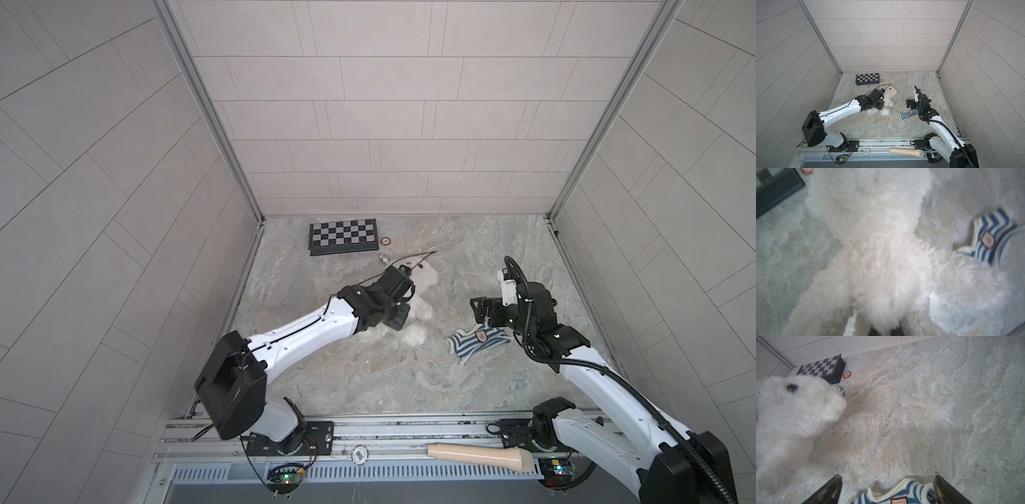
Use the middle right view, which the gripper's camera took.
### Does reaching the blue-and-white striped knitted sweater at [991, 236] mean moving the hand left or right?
right

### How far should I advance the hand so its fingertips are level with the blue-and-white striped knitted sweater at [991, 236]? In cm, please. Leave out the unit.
14.9

